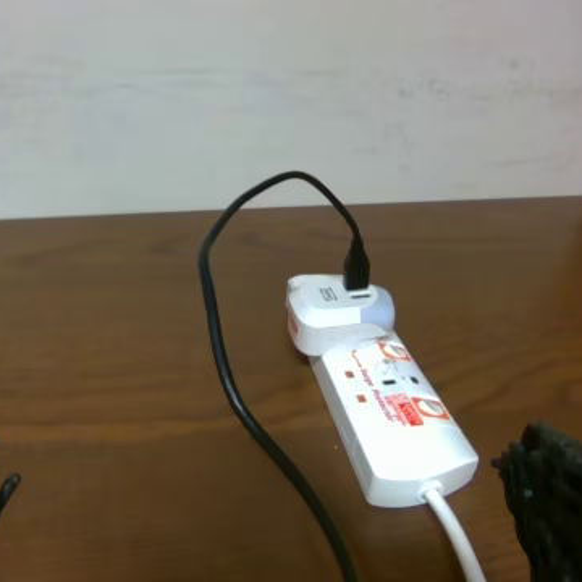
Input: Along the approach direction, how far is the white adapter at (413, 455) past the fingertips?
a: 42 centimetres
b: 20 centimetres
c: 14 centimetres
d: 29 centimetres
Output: c
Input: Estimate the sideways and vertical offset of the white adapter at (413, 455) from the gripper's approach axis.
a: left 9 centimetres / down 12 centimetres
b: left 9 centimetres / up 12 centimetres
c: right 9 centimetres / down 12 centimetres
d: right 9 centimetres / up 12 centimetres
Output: c
